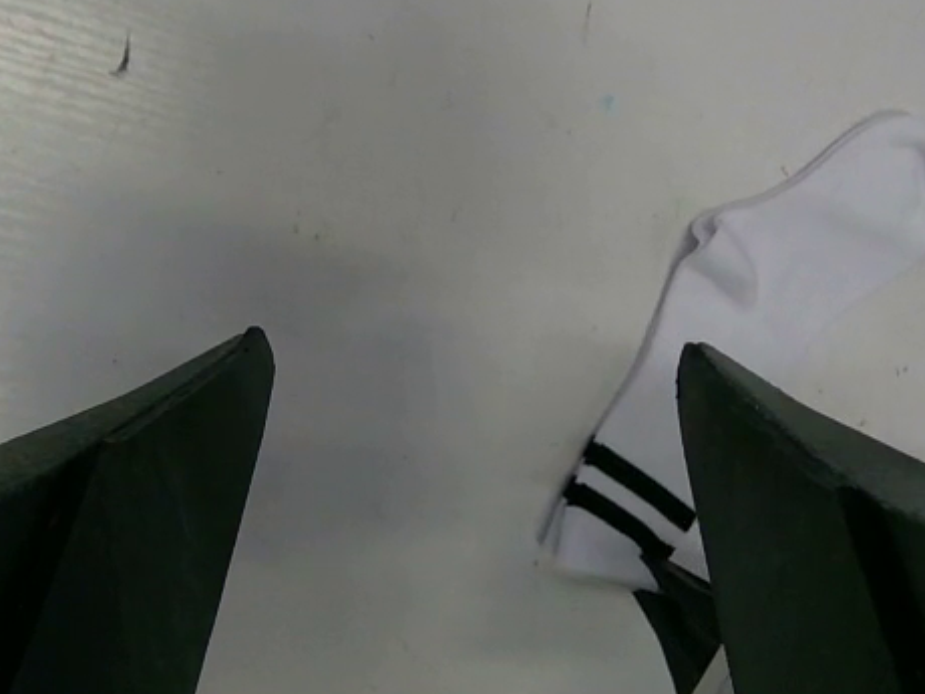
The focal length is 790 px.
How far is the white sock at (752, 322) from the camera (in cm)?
38.8
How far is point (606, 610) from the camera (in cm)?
34.7
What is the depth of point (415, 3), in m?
0.272
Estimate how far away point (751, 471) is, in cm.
10.6
